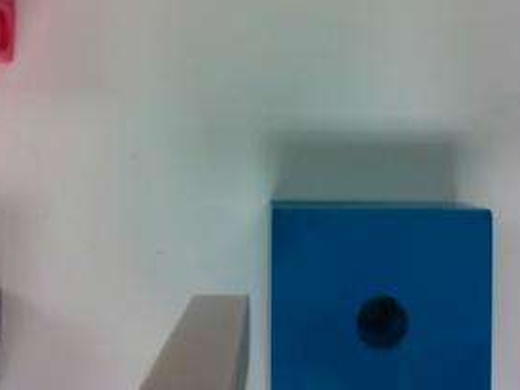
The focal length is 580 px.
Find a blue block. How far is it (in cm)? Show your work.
Position in the image: (343, 255)
Opposite edges: (272, 295), (490, 295)
Apparent size = 490 - 272 = 218 px
Real size: about 6.3 cm
Distance from the camera = focal length * real size / apparent size = 580 * 6.3 / 218 = 16.8 cm
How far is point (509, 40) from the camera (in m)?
0.201
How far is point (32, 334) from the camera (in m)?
0.195
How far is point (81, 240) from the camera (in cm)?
19.5
